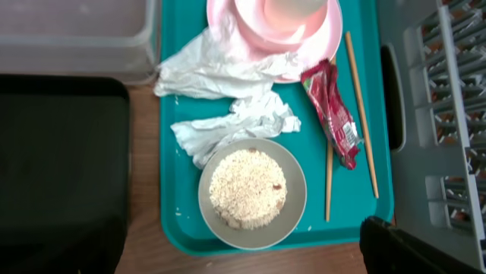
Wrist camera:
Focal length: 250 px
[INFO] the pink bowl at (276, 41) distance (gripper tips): 24.9 cm
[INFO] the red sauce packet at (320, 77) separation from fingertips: 25.6 cm
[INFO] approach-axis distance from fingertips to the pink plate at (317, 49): 28.2 cm
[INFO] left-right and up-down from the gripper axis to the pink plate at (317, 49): Right 10.0 cm / up 3.3 cm
